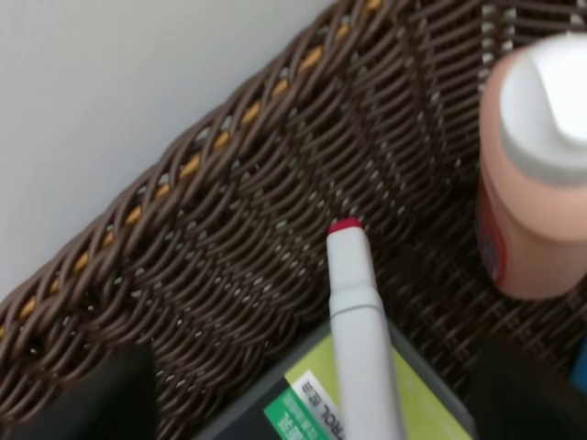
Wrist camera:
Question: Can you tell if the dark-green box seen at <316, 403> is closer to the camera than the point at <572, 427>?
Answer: no

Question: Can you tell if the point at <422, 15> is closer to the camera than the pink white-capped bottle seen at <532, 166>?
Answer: no

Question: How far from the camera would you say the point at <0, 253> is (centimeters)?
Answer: 18.7 centimeters

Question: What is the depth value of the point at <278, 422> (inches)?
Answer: 7.0 inches

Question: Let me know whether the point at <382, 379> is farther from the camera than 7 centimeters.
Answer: yes

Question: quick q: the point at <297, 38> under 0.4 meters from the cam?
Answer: yes

